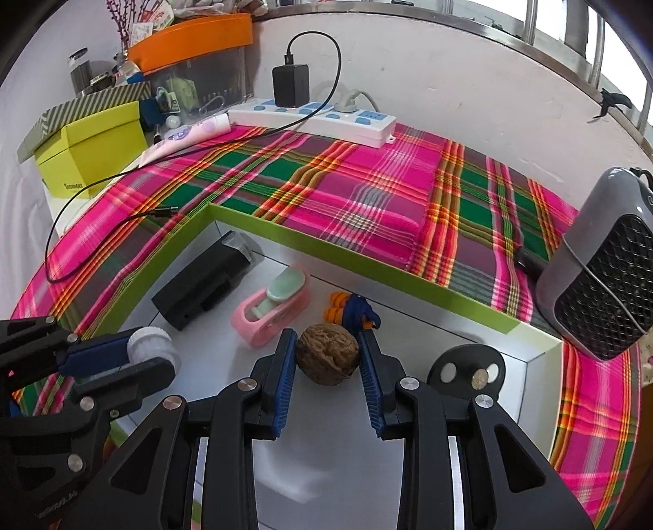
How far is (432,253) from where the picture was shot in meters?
0.172

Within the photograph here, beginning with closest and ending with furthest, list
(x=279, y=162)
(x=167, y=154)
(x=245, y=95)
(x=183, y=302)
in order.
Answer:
(x=183, y=302)
(x=279, y=162)
(x=167, y=154)
(x=245, y=95)

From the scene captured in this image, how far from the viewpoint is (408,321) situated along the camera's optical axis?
13.8 cm

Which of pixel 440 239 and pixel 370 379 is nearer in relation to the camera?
pixel 370 379

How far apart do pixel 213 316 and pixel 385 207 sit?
0.514 feet

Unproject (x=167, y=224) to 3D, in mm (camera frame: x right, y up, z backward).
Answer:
(-142, 44, -192)

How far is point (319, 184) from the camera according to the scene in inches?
8.60

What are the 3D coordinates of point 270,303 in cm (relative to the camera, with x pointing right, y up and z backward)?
(-2.8, -1.6, -12.6)

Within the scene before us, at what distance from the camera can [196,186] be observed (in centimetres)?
22.6

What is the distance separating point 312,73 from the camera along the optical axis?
0.374 m

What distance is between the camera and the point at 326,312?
136 mm

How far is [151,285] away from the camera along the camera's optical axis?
0.130 meters

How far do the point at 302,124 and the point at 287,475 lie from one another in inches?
13.98

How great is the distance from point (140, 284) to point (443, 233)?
219 mm

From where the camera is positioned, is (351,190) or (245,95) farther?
(245,95)

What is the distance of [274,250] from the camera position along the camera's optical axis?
154 mm

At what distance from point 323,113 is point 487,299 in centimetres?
28.8
